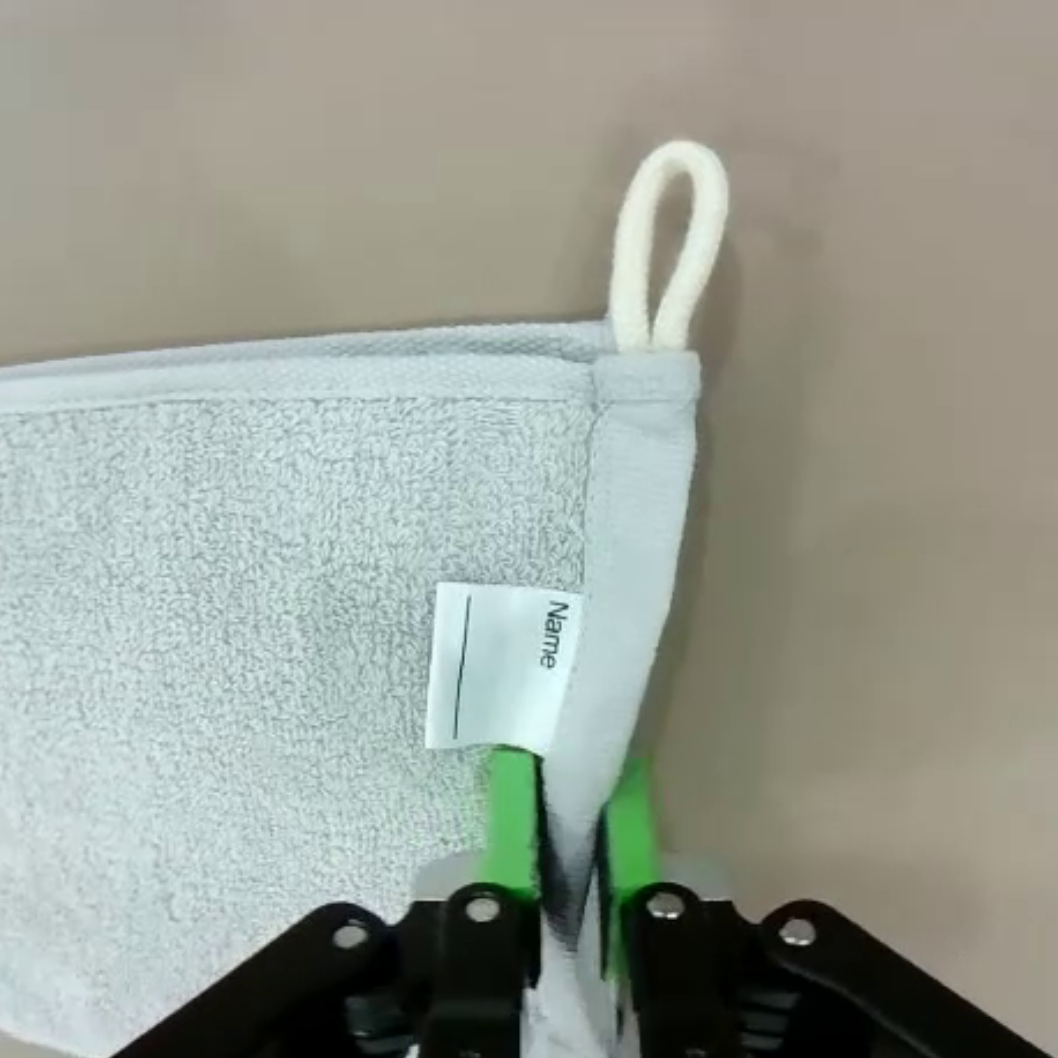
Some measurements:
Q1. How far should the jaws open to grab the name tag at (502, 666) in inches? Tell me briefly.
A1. Approximately 1.0 in.

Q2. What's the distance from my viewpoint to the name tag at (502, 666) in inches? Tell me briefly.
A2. 5.8 in or so.

